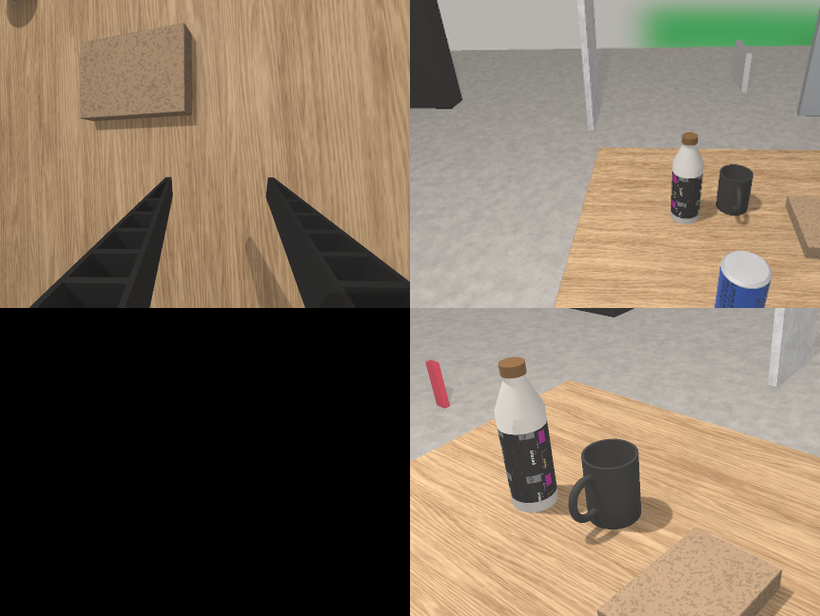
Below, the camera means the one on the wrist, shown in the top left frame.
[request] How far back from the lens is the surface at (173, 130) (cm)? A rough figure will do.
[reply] Approximately 30cm
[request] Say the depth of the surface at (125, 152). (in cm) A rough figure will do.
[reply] Approximately 32cm
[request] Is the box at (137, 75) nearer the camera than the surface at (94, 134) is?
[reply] Yep
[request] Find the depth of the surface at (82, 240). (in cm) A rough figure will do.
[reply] Approximately 34cm
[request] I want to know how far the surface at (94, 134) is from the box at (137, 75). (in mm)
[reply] Approximately 117mm
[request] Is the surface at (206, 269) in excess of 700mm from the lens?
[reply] Nope
